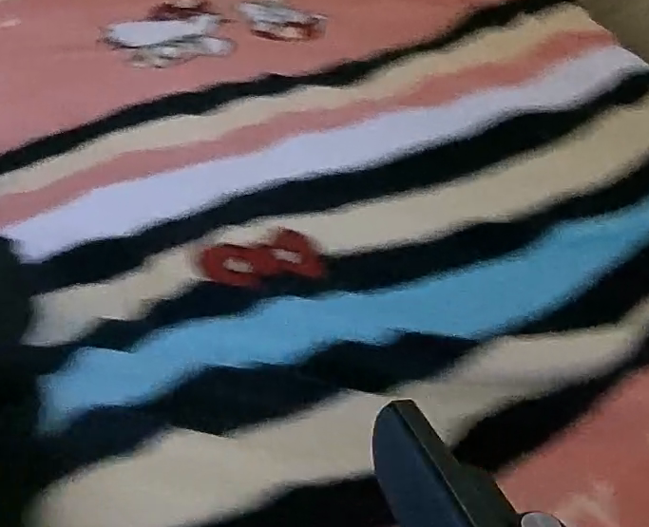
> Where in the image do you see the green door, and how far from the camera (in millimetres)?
Not visible.
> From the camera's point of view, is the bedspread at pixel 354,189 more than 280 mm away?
Yes.
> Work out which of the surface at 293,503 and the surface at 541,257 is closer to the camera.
The surface at 293,503.
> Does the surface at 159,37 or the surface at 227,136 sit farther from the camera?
The surface at 159,37.
